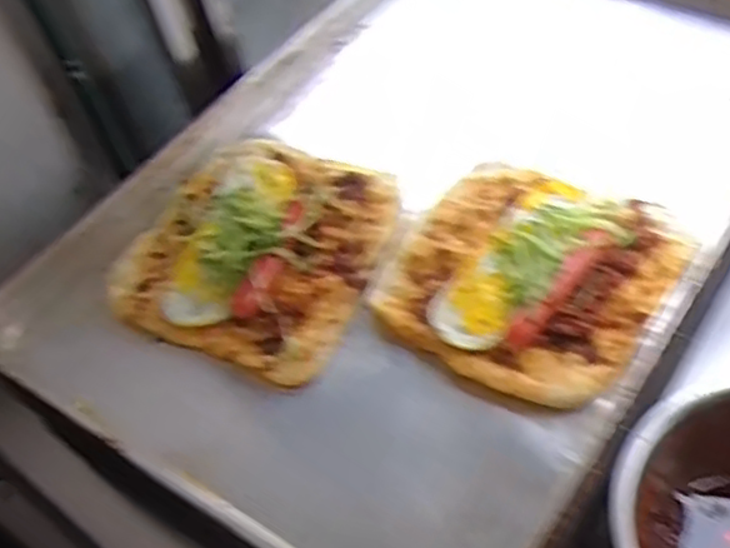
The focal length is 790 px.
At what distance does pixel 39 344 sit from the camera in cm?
58.9

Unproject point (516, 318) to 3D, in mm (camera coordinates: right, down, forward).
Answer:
(96, 28, 490)

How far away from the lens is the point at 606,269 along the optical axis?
51.0 centimetres

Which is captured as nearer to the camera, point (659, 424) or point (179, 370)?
point (659, 424)

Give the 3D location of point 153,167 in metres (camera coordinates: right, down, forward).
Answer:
(-0.158, -0.080, 0.631)

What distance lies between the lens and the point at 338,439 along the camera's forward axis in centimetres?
48.8

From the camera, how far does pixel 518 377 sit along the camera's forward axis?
475 millimetres

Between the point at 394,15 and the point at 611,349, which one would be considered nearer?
the point at 611,349

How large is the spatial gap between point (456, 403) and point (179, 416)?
178 millimetres

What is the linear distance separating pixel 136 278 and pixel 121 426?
0.115 metres

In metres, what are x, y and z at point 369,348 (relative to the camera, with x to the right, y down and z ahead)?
(0.004, 0.049, 0.519)

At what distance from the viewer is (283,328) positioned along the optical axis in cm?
52.7

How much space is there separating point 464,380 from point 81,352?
290 millimetres

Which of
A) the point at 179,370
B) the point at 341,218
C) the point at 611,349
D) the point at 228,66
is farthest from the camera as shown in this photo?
the point at 228,66

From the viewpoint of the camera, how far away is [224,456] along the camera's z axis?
0.495 metres

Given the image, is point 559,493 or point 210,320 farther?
point 210,320

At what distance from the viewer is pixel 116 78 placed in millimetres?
720

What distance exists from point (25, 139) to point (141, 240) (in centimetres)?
20.5

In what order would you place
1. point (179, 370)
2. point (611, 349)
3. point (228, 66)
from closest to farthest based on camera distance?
point (611, 349) < point (179, 370) < point (228, 66)

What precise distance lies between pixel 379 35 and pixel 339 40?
0.130 ft

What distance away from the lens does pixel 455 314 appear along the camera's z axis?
1.665ft

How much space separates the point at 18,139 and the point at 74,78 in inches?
3.56

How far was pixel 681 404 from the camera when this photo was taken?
47.8 centimetres
